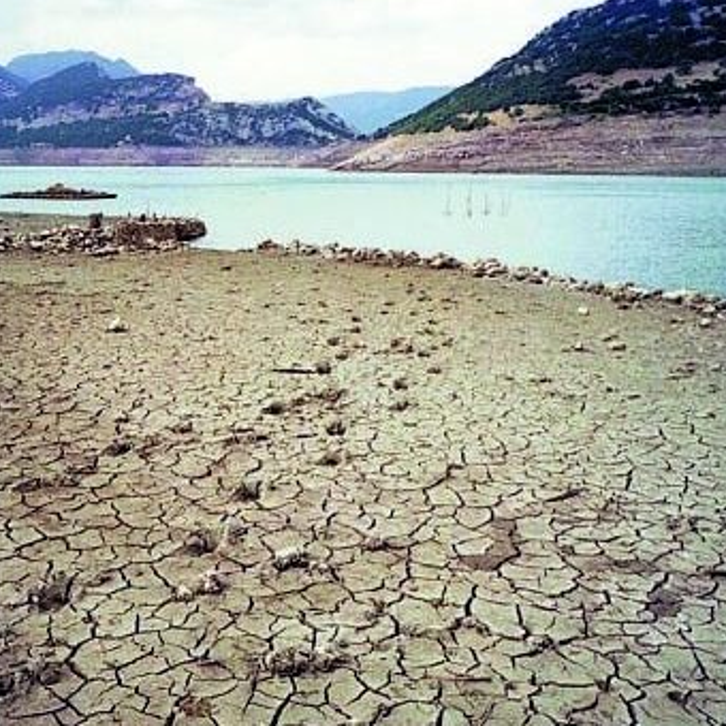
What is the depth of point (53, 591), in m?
4.512
